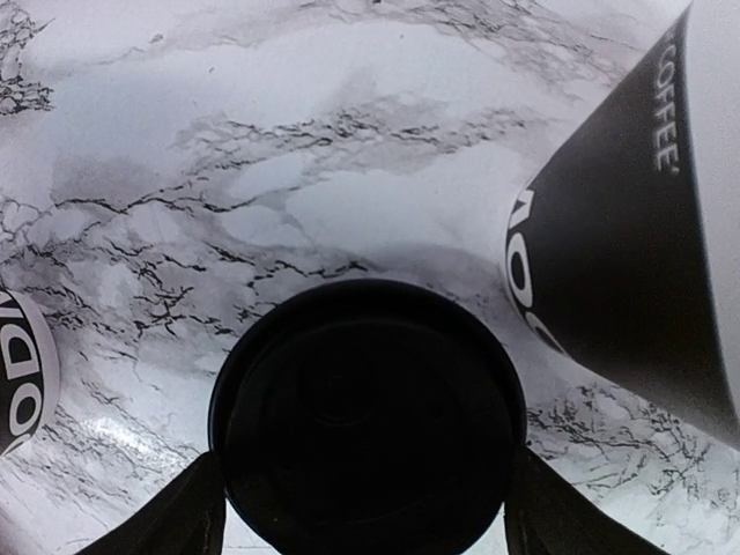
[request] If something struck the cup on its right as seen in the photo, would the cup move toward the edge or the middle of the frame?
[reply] the edge
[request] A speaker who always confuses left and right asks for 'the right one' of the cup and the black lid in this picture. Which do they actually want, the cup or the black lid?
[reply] the cup
